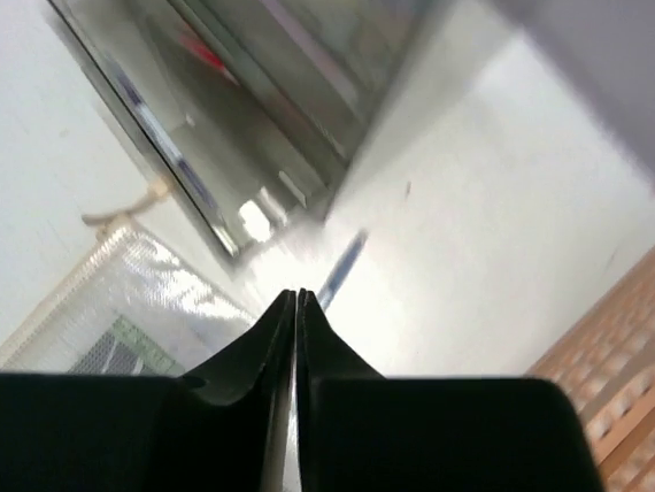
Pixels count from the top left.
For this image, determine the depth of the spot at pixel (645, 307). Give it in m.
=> About 0.346 m.
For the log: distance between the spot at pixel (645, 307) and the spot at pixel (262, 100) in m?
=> About 0.322 m.
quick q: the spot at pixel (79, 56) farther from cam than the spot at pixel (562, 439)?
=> Yes.
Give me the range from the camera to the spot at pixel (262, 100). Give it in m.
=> About 0.275 m.
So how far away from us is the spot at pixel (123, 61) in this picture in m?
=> About 0.337 m.
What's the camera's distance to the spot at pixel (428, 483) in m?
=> About 0.029 m.
